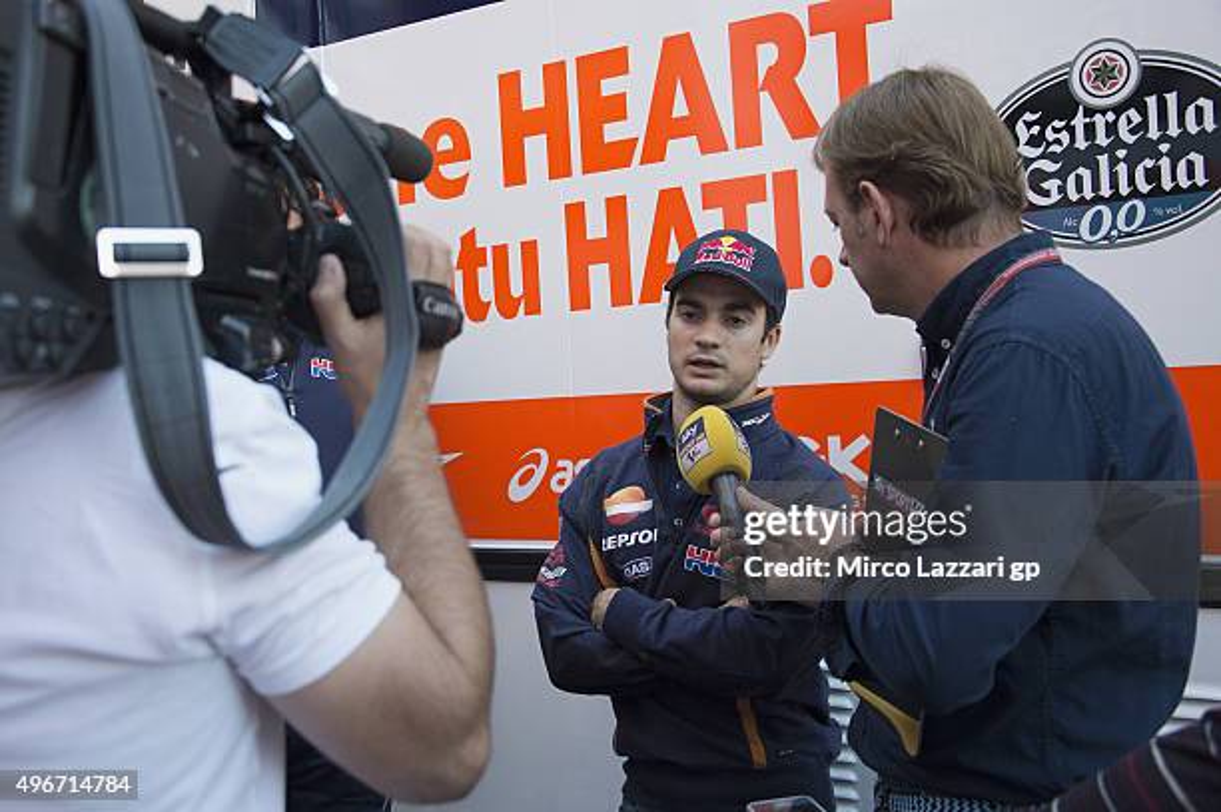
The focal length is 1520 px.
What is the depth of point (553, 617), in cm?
232.1
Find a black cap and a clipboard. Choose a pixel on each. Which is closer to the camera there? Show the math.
Black cap: at (735, 266), depth: about 234.7 cm
Clipboard: at (902, 463), depth: about 184.0 cm
Depths: 184.0 < 234.7
Closer: clipboard
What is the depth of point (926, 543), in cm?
172.2
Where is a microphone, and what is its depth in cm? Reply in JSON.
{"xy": [715, 463], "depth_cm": 209.6}
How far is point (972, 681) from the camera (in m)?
1.665
